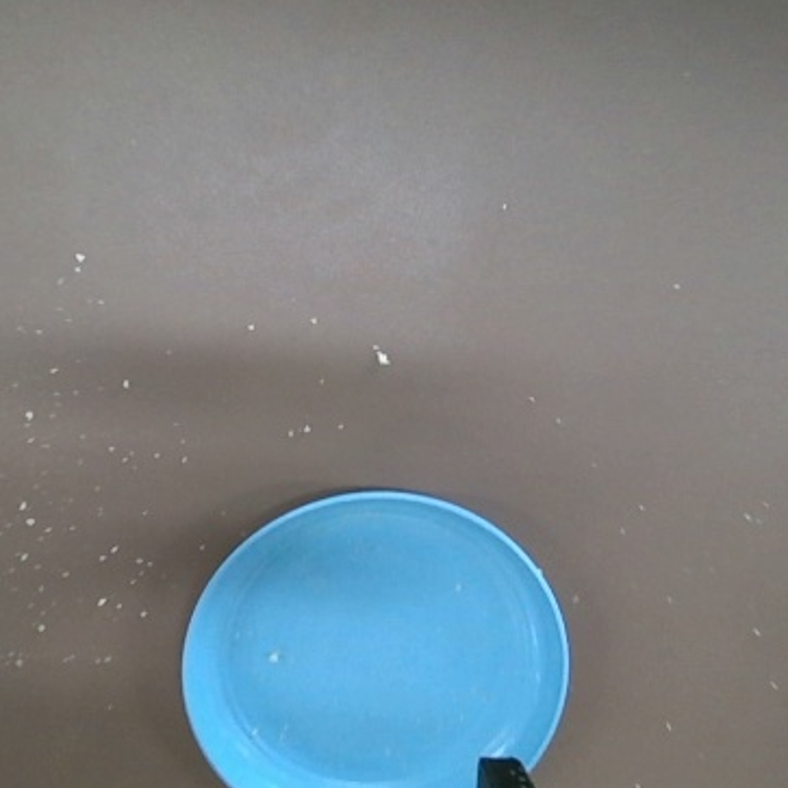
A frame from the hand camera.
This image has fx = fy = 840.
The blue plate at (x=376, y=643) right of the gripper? Yes
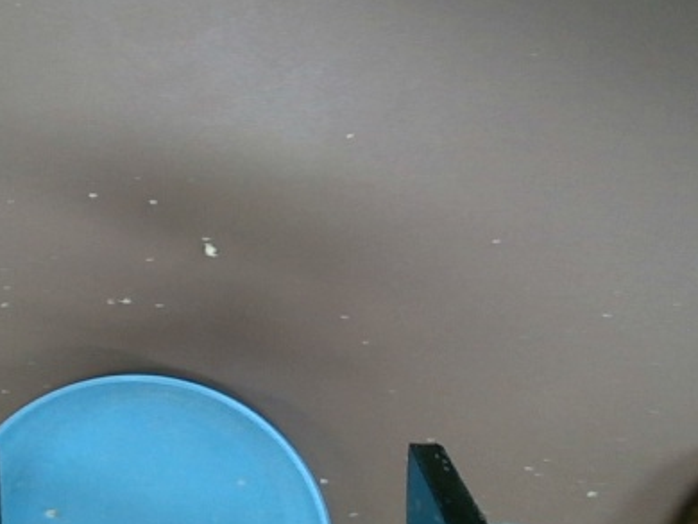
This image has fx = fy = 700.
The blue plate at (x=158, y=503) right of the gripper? No
